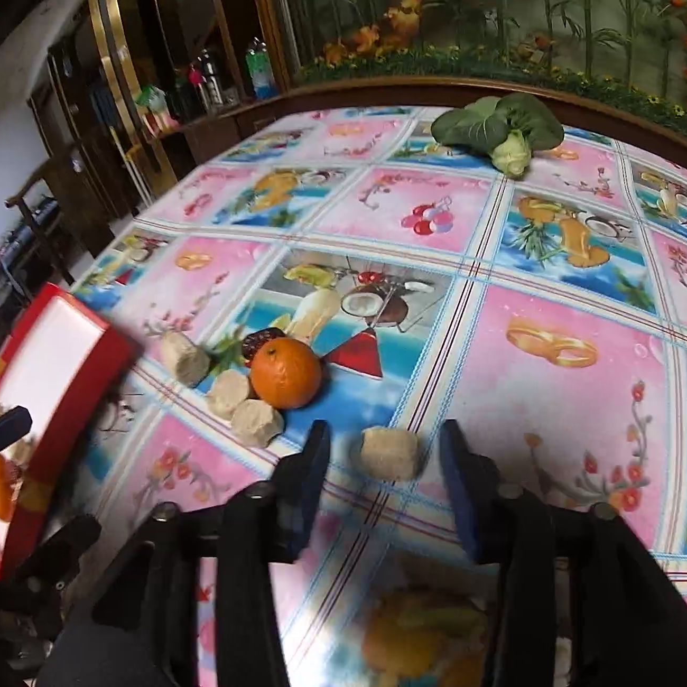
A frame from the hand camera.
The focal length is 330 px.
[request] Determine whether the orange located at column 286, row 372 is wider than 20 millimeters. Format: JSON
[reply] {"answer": true}
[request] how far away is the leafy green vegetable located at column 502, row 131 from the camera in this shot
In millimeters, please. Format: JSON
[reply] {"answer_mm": 251}
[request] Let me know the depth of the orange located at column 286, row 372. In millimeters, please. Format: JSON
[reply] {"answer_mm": 138}
